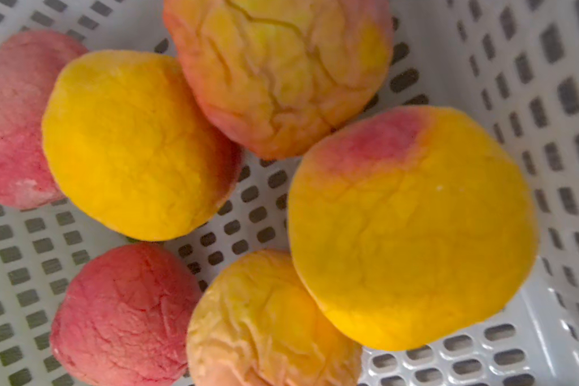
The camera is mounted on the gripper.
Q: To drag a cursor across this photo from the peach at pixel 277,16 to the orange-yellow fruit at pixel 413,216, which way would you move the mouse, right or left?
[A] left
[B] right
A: B
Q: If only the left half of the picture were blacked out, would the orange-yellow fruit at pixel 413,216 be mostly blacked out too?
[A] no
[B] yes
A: A
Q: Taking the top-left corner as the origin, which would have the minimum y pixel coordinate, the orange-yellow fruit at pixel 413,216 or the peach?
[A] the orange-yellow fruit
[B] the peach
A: B
